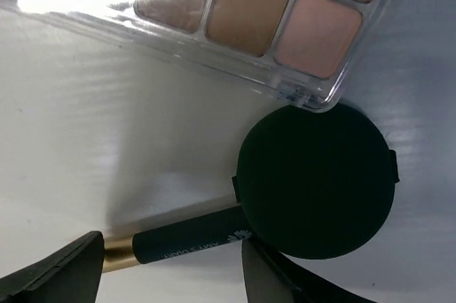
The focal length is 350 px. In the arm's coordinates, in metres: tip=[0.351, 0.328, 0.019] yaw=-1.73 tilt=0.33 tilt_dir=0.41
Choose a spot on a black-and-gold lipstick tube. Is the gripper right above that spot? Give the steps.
Black-and-gold lipstick tube: pixel (177, 244)
Going straight down, the gripper lands at: (171, 240)
Error right in the picture ~ 0.004 m
Error up in the picture ~ 0.002 m
Picture right, in the arm's axes = (cos(yaw), sin(yaw)) = (cos(-1.73), sin(-1.73)) = (-0.159, -0.987)
Picture up, in the arm's axes = (-sin(yaw), cos(yaw)) = (0.987, -0.159)
Move = error right * picture right + error up * picture up = 0.004 * (-0.159, -0.987) + 0.002 * (0.987, -0.159) = (0.001, -0.004) m
Goal = tip + move = (0.351, 0.328) + (0.001, -0.004) = (0.352, 0.324) m
Distance to move = sqrt(0.001**2 + (-0.004)**2) = 0.004 m
Lined up (within 0.02 m)? 0.004 < 0.02, so yes
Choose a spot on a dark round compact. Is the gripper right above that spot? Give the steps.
Dark round compact: pixel (315, 182)
Going straight down, the gripper lands at: (171, 240)
Error right in the picture ~ 0.052 m
Error up in the picture ~ 0.038 m
Picture right, in the arm's axes = (cos(yaw), sin(yaw)) = (cos(-1.73), sin(-1.73)) = (-0.159, -0.987)
Picture up, in the arm's axes = (-sin(yaw), cos(yaw)) = (0.987, -0.159)
Move = error right * picture right + error up * picture up = 0.052 * (-0.159, -0.987) + 0.038 * (0.987, -0.159) = (0.029, -0.057) m
Goal = tip + move = (0.351, 0.328) + (0.029, -0.057) = (0.380, 0.271) m
Distance to move = sqrt(0.029**2 + (-0.057)**2) = 0.064 m
Lined up (within 0.02 m)? 0.064 >= 0.02, so no
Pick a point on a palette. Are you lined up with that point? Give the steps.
Palette: pixel (248, 21)
Going straight down, the gripper lands at: (171, 240)
Error right in the picture ~ 0.025 m
Error up in the picture ~ 0.085 m
Picture right, in the arm's axes = (cos(yaw), sin(yaw)) = (cos(-1.73), sin(-1.73)) = (-0.159, -0.987)
Picture up, in the arm's axes = (-sin(yaw), cos(yaw)) = (0.987, -0.159)
Move = error right * picture right + error up * picture up = 0.025 * (-0.159, -0.987) + 0.085 * (0.987, -0.159) = (0.080, -0.038) m
Goal = tip + move = (0.351, 0.328) + (0.080, -0.038) = (0.431, 0.290) m
Distance to move = sqrt(0.080**2 + (-0.038)**2) = 0.089 m
Lined up (within 0.02 m)? 0.089 >= 0.02, so no
